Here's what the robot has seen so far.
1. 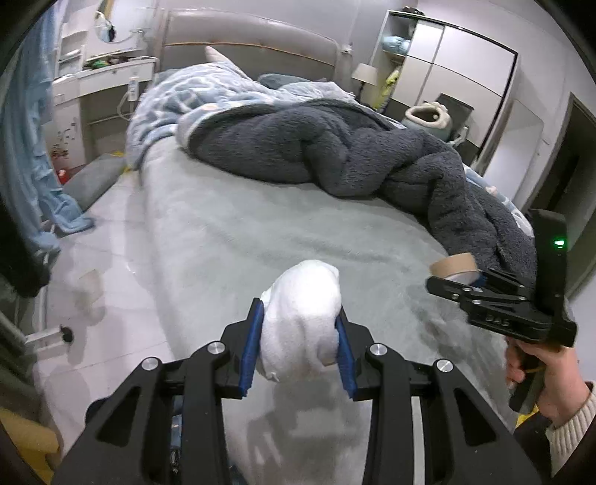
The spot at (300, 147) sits 344 mm from the camera.
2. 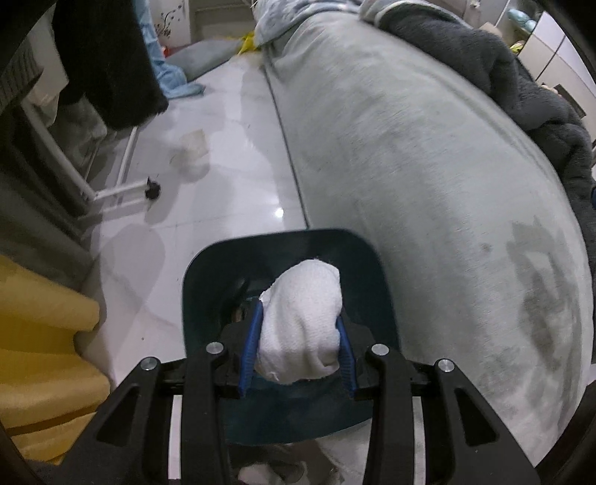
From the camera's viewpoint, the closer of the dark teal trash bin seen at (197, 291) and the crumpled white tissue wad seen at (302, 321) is the crumpled white tissue wad.
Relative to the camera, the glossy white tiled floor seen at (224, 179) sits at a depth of 594 mm.
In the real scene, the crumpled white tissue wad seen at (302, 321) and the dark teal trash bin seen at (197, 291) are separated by 177 mm, point to point.
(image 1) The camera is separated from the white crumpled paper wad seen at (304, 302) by 102 mm.
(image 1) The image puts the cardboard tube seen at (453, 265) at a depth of 185 mm.
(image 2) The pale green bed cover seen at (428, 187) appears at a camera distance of 172 mm.
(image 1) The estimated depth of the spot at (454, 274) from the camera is 181 mm.
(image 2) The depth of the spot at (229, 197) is 575 mm.
